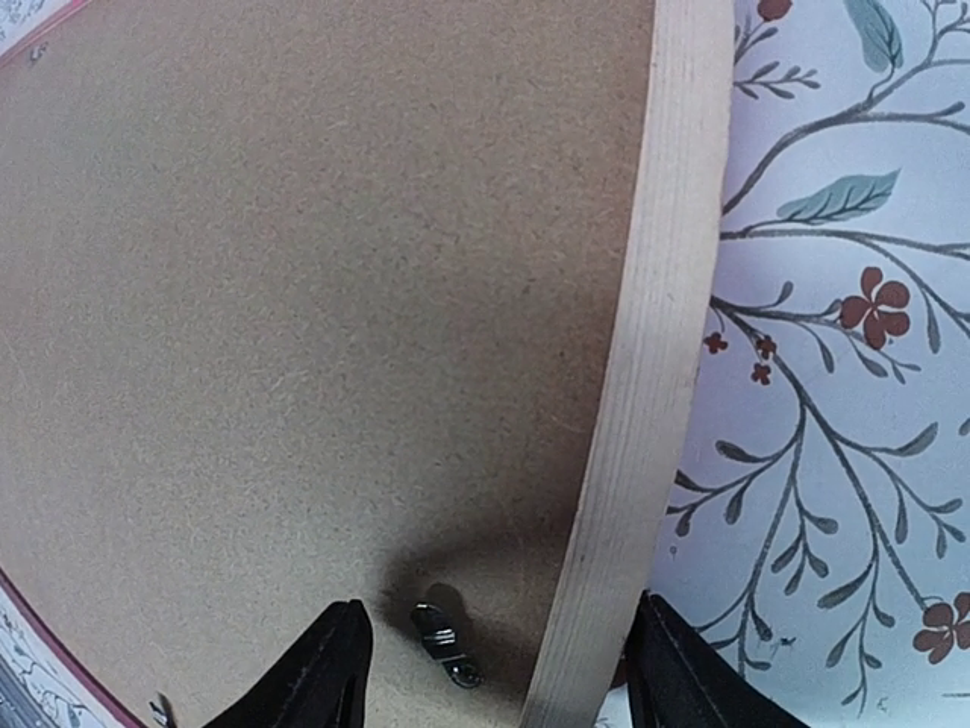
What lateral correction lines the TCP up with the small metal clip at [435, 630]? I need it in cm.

Roughly 1.3 cm left.

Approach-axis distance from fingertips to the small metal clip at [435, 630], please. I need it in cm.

Still 0.6 cm.

